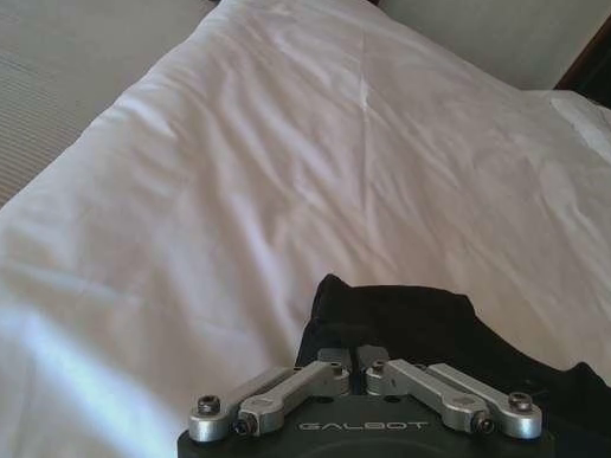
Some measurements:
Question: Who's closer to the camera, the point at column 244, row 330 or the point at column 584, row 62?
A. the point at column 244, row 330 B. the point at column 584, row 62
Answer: A

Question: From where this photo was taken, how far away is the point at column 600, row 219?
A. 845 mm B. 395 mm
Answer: A

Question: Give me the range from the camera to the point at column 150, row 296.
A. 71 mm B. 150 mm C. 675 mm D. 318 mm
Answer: D

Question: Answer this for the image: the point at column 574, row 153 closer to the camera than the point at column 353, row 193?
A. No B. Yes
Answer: A

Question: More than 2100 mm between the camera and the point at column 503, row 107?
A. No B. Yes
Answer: A

